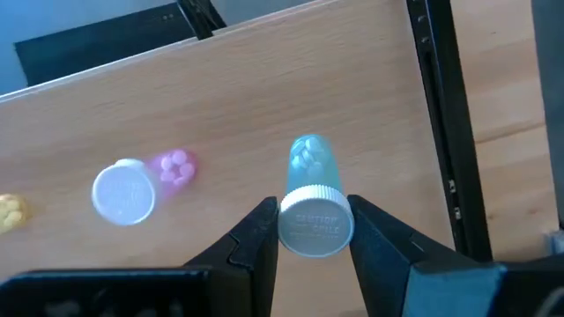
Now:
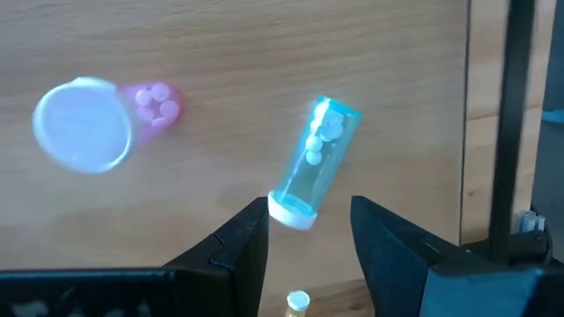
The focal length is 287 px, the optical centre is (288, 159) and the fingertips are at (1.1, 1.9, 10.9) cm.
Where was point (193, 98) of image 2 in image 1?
[205, 159]
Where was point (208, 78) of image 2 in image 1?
[215, 142]
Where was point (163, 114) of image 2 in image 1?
[182, 174]
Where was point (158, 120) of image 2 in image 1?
[178, 179]
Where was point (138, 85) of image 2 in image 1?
[163, 154]
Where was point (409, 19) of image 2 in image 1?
[370, 78]
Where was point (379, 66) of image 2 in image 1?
[352, 117]
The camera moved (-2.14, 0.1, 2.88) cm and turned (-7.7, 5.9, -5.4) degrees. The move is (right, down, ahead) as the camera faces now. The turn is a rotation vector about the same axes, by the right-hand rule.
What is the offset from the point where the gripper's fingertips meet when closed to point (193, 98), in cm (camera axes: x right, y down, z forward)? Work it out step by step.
Same point in image 1: (205, 159)
Lens distortion: small
Without the rotation = (205, 159) rotated by (7.7, -5.9, 5.4) degrees = (173, 110)
Shift in x = 173 - 193 = -20 px
Pixels from centre = 173 - 288 = -115 px
Depth = (focal length * move right - pixels from centre * move ahead) / shift = (287 * (-2.14) - (-115) * 2.88) / (-20) = (-614.18 - (-331.2)) / (-20) = -282.98 / (-20) = 14.1 cm
Right of the camera = (x - centre x) * depth / focal length = (193 - 288) * 14.1 / 287 = -4.7 cm
Down from the camera = (y - centre y) * depth / focal length = (98 - 159) * 14.1 / 287 = -3.0 cm
Offset = (right, down, depth) - fingertips = (-4.7, -3.0, 14.1) - (1.1, 1.9, 10.9) = (-5.8, -4.9, 3.2) cm
Would closing now pinch that exact spot? no
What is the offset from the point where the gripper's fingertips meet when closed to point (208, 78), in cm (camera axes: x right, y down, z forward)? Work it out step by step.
Same point in image 1: (215, 142)
Lens distortion: small
Without the rotation = (215, 142) rotated by (7.7, -5.9, 5.4) degrees = (185, 93)
Shift in x = 185 - 208 = -23 px
Pixels from centre = 185 - 288 = -103 px
Depth = (focal length * move right - pixels from centre * move ahead) / shift = (287 * (-2.14) - (-103) * 2.88) / (-23) = (-614.18 - (-296.64)) / (-23) = -317.54 / (-23) = 13.8 cm
Right of the camera = (x - centre x) * depth / focal length = (208 - 288) * 13.8 / 287 = -3.8 cm
Down from the camera = (y - centre y) * depth / focal length = (78 - 159) * 13.8 / 287 = -3.9 cm
Offset = (right, down, depth) - fingertips = (-3.8, -3.9, 13.8) - (1.1, 1.9, 10.9) = (-4.9, -5.8, 2.9) cm
Would closing now pinch that exact spot? no
